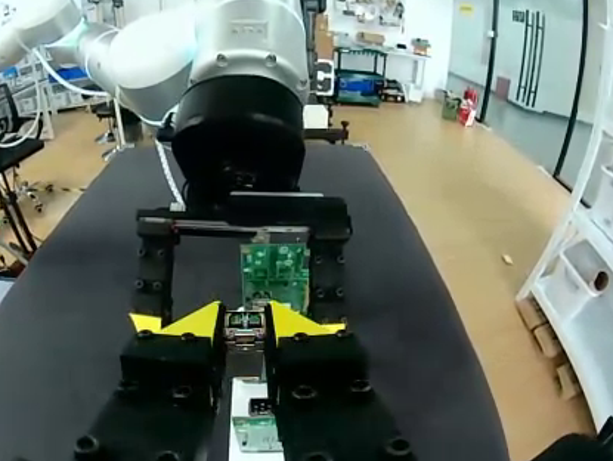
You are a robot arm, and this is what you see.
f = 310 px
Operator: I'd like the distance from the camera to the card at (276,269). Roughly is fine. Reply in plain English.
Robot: From the lens, the card at (276,269) is about 11 in away.
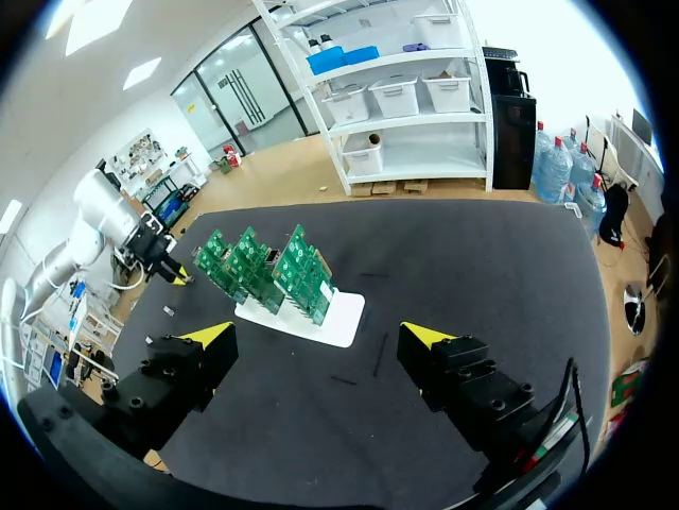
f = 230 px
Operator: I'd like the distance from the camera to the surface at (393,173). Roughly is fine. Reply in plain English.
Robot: From the lens, the surface at (393,173) is about 59 in away.
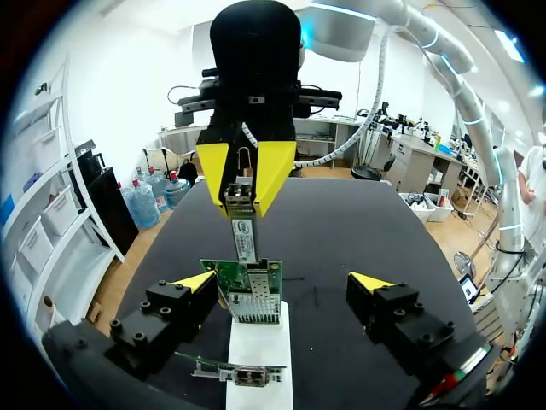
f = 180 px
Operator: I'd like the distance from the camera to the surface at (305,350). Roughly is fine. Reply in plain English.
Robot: From the lens, the surface at (305,350) is about 7 in away.
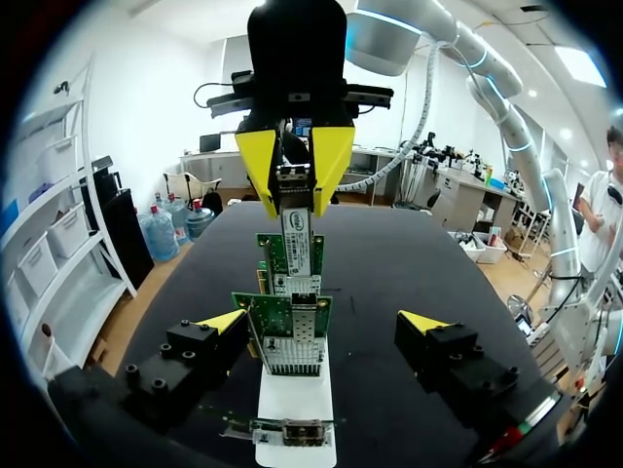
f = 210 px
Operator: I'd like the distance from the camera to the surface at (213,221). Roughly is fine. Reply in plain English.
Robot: From the lens, the surface at (213,221) is about 20 in away.
